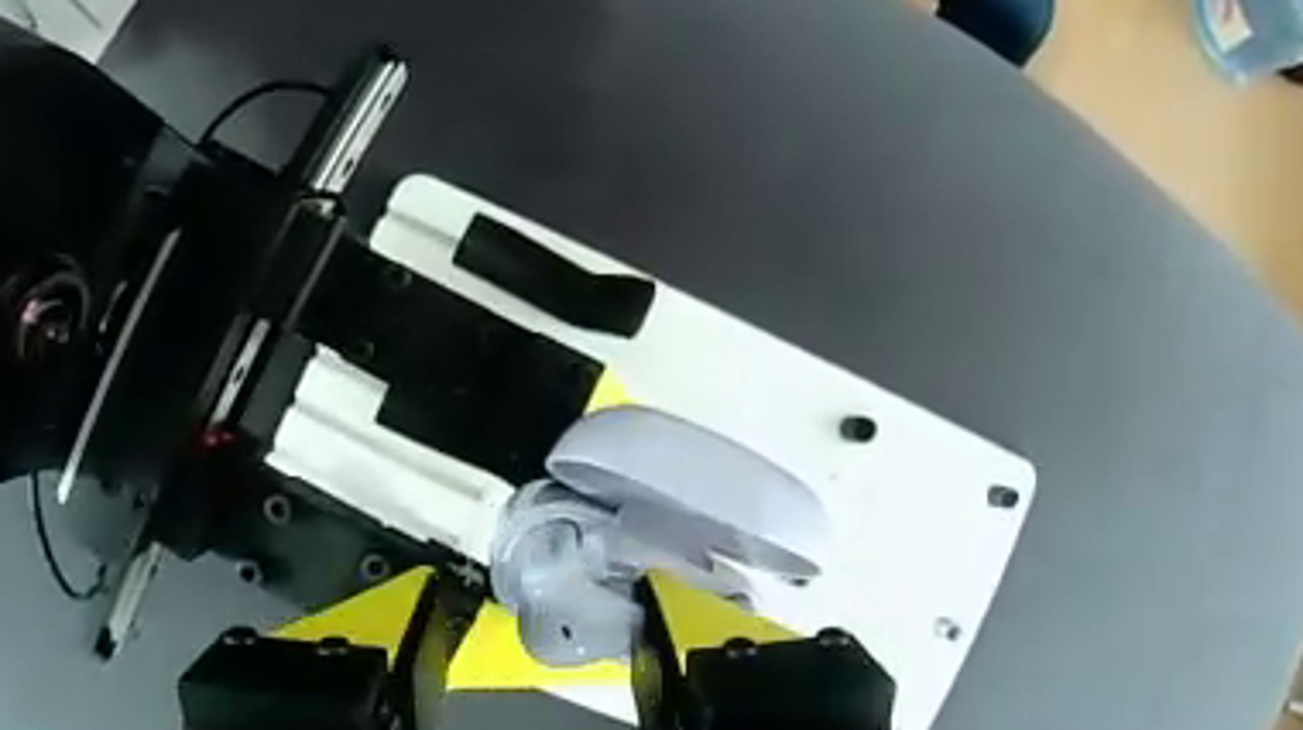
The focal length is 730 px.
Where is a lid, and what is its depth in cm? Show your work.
Pixel: (752, 512)
Edge pixels: (682, 520), (719, 435)
Span in pixels = sqrt((719 - 682)^2 + (520 - 435)^2) = 93 px
Real span: about 1.4 cm
Distance = focal length * real span / span in pixels = 730 * 1.4 / 93 = 11.0 cm
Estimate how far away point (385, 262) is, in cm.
12.3
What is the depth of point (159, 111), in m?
0.278
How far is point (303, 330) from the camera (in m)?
0.123
